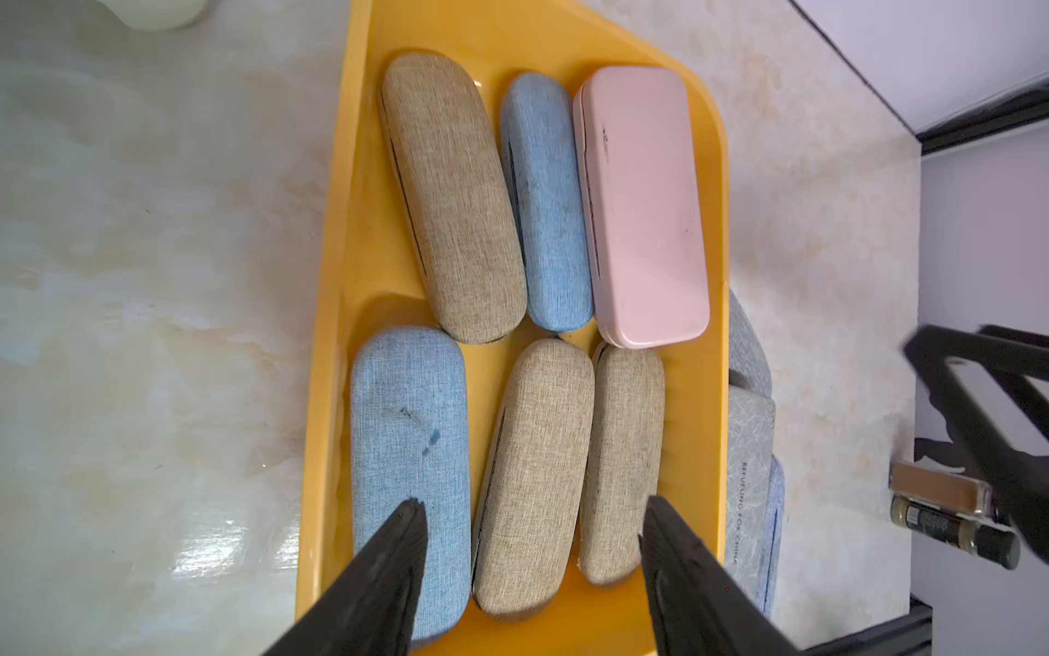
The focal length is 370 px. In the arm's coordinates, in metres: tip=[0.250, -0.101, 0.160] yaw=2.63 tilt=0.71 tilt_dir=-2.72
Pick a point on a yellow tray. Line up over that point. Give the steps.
Yellow tray: at (504, 37)
Spot straight below the gripper: (432, 438)
Error right in the picture: about 0.037 m
Error up in the picture: about 0.216 m
Picture right, in the arm's axes = (cos(yaw), sin(yaw)) = (cos(2.63), sin(2.63)) = (-0.872, 0.490)
Picture up, in the arm's axes = (-sin(yaw), cos(yaw)) = (-0.490, -0.872)
Move = error right * picture right + error up * picture up = 0.037 * (-0.872, 0.490) + 0.216 * (-0.490, -0.872) = (-0.138, -0.170) m
Goal = tip + move = (0.250, -0.101) + (-0.138, -0.170) = (0.112, -0.271) m
Distance to move = sqrt((-0.138)^2 + (-0.170)^2) = 0.219 m
Lined up already (within 0.02 m)? 0.219 >= 0.02, so no
